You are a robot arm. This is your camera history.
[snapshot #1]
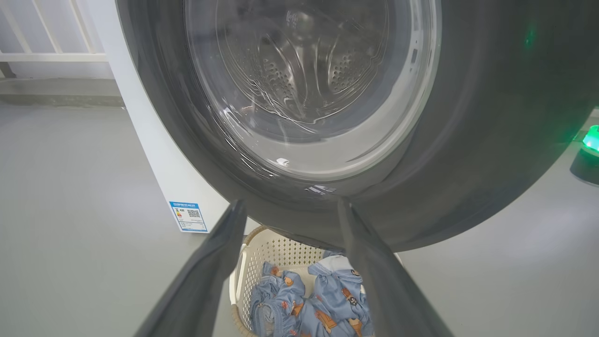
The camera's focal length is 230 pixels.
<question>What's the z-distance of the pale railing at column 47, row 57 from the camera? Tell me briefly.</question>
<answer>The depth is 102.3 cm.</answer>
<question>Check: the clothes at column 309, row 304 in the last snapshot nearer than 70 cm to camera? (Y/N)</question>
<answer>Y</answer>
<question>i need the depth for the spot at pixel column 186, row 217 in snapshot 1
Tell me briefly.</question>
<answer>Maybe 55.6 cm.</answer>
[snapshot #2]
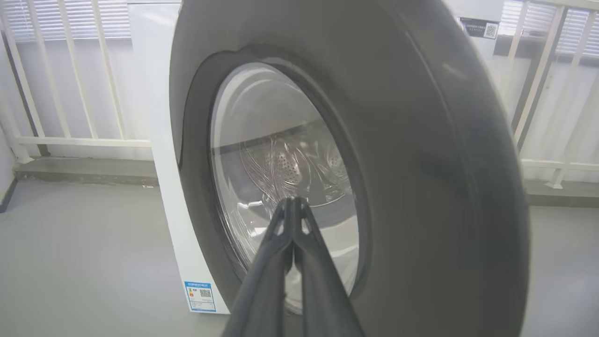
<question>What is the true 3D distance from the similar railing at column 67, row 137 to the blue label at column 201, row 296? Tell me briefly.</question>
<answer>Just about 125.7 cm.</answer>
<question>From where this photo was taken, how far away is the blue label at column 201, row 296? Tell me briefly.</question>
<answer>56.6 cm from the camera.</answer>
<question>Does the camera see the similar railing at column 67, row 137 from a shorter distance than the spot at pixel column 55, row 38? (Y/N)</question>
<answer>N</answer>
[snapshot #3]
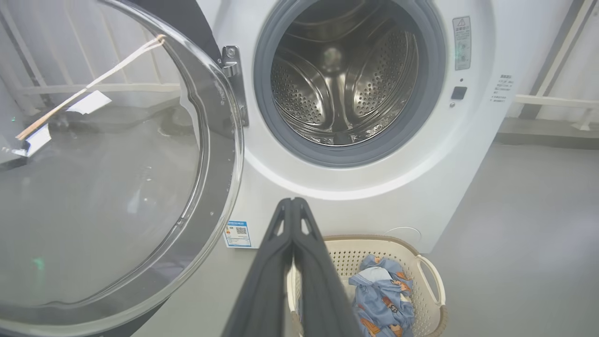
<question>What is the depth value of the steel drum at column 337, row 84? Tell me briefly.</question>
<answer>Roughly 69.0 cm.</answer>
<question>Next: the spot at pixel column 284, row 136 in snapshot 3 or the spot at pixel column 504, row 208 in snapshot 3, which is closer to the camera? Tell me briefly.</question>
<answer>The spot at pixel column 284, row 136 in snapshot 3.</answer>
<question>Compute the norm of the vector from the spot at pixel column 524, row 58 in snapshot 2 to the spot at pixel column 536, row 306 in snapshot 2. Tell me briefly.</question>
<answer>roughly 108.1 cm</answer>
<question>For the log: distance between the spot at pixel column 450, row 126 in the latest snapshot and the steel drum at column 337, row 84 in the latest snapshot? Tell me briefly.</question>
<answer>roughly 35.2 cm</answer>
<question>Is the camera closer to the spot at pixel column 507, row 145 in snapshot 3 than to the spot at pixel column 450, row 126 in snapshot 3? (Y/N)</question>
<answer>N</answer>
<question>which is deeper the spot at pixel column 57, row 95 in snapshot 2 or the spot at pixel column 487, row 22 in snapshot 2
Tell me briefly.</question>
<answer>It's the spot at pixel column 57, row 95 in snapshot 2.</answer>
